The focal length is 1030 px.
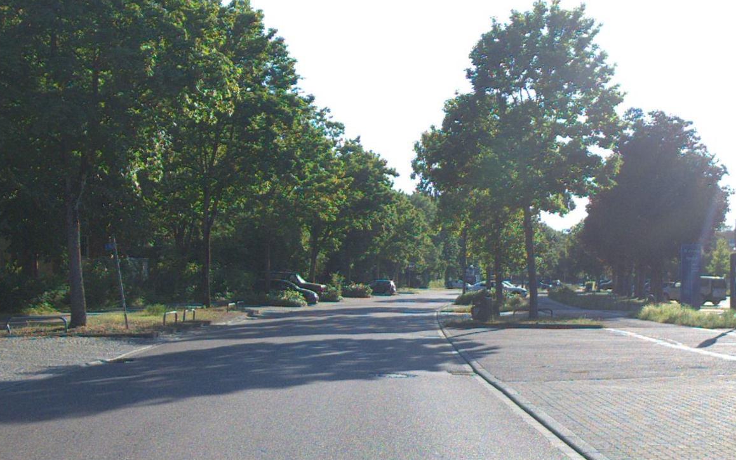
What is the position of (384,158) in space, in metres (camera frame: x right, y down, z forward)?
(1.22, -4.96, 75.24)

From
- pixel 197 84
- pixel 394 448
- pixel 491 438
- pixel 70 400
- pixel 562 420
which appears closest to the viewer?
pixel 394 448

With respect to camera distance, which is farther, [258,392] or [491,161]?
[491,161]

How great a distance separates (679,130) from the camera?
64585 mm

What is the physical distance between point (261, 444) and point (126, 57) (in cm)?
1665

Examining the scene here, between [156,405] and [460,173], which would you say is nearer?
[156,405]

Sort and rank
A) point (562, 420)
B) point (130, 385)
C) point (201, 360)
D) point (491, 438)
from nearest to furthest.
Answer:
point (491, 438) → point (562, 420) → point (130, 385) → point (201, 360)

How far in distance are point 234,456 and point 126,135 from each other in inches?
776

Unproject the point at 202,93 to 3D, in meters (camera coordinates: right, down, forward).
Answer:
(-4.41, -3.47, 27.73)

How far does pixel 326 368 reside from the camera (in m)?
18.7

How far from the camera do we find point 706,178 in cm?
5922

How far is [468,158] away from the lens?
1349 inches

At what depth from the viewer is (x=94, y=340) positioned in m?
25.9

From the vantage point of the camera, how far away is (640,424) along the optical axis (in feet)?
36.8

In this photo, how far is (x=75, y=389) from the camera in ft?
49.5

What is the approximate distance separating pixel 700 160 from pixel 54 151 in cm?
3998

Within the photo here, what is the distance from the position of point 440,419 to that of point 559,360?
27.8 ft

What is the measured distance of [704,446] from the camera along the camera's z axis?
9593mm

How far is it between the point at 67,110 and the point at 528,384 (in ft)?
46.4

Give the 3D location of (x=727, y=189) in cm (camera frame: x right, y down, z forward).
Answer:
(2269, -245, 6448)

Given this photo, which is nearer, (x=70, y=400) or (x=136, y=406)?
(x=136, y=406)

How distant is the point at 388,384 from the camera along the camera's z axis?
15.8 m

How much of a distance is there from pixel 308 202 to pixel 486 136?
2689 cm
